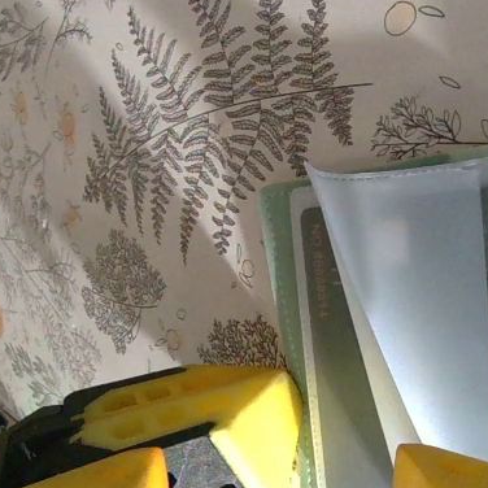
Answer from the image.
Q1. How much left-right adjustment before the fingers are lined up with the fern-printed table cover seen at (105, 114)? [metres] Use a full sentence.
A1. Lining my fingers up with the fern-printed table cover seen at (105, 114) takes a sideways move of 0.074 meters left.

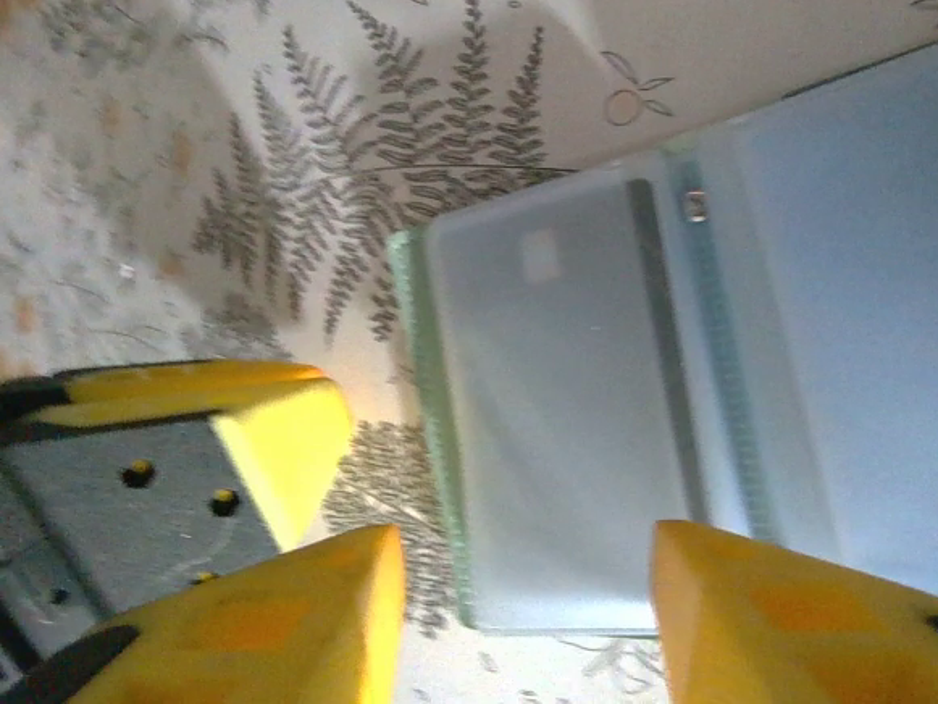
Q2. How much left-right adjustment before the fingers are lined up with the fern-printed table cover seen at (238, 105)? [metres] Use a full sentence.
A2. Lining my fingers up with the fern-printed table cover takes a sideways move of 0.097 meters left.

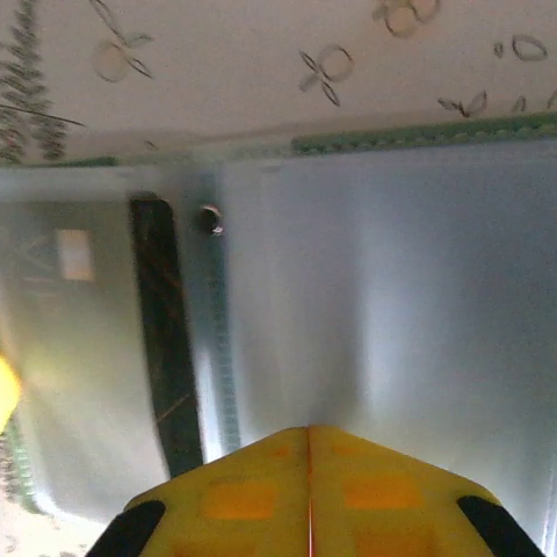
Q3. How much left-right adjustment before the fingers are lined up with the fern-printed table cover seen at (38, 81)? [metres] Use a full sentence.
A3. Lining my fingers up with the fern-printed table cover seen at (38, 81) takes a sideways move of 0.065 meters left.

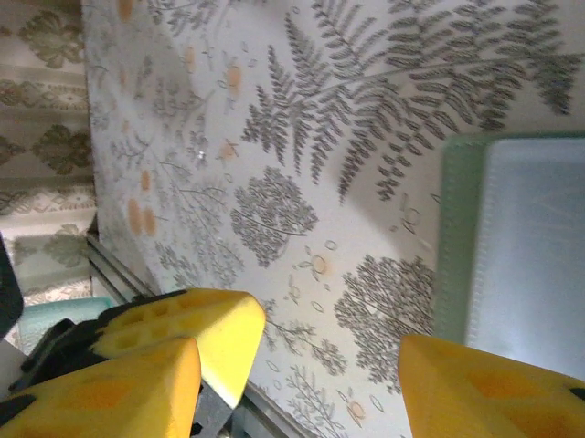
Q4. How much left-right adjustment before the fingers are lined up with the fern-printed table cover seen at (269, 132)? [metres] Use a full sentence.
A4. Lining my fingers up with the fern-printed table cover seen at (269, 132) takes a sideways move of 0.014 meters left.

